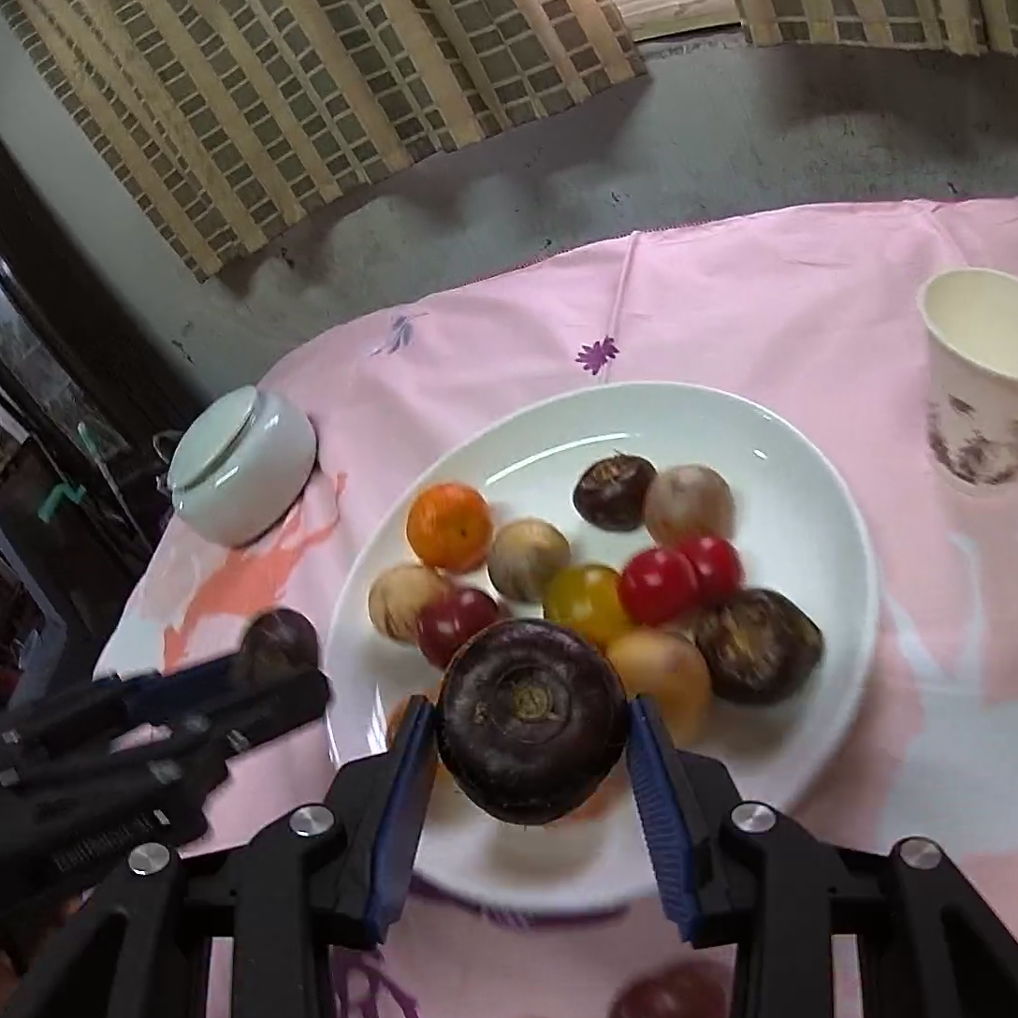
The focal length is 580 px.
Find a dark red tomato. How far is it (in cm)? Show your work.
Location: (660, 585)
Opposite edges: (622, 603), (693, 568)
Apparent size = √((693 - 622)² + (603 - 568)²) = 79 px
Physical size ≈ 2.9 cm
Depth = focal length · physical size / apparent size = 580 · 2.9 / 79 = 21.3 cm
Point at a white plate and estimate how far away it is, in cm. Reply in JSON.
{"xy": [800, 530], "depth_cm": 22.9}
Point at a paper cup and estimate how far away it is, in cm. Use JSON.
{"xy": [1002, 344], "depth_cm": 17.8}
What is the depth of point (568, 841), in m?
0.21
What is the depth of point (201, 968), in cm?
5.5
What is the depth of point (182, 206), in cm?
79.6
